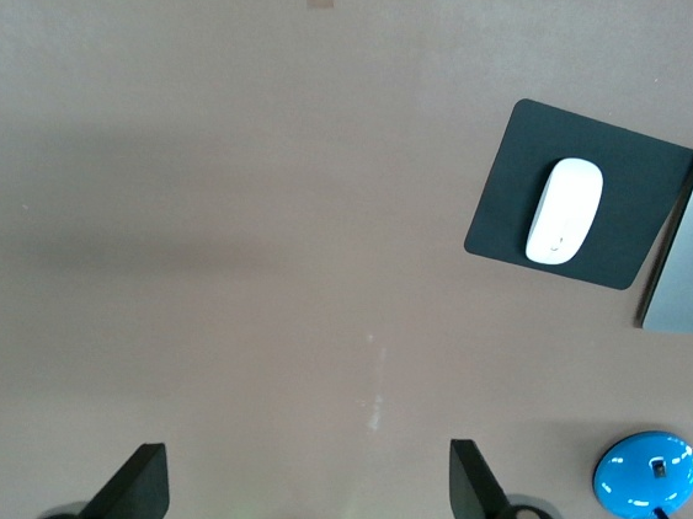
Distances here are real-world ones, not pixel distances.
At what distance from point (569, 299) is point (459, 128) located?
238 mm

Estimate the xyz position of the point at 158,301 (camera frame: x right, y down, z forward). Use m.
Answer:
(-0.202, 0.046, 0.508)

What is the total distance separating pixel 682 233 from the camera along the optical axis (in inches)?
20.12

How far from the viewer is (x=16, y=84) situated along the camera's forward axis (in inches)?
16.61

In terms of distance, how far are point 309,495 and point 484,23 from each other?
58.6 cm

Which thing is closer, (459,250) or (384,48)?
(384,48)

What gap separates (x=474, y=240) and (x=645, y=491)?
436 mm

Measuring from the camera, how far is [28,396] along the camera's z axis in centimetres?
53.9

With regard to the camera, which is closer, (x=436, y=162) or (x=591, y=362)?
(x=436, y=162)

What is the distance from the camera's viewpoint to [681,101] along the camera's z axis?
1.545ft

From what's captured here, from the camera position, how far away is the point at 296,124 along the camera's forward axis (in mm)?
452

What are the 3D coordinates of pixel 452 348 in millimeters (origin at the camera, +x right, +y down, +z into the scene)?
(123, 104, 556)

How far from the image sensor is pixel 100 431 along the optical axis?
564mm

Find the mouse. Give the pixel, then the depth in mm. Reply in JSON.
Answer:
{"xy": [565, 212], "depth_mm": 473}

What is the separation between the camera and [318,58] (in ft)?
1.420

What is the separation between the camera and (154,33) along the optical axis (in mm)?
416

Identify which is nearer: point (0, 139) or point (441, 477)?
point (0, 139)

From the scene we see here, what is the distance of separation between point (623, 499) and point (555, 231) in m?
0.416
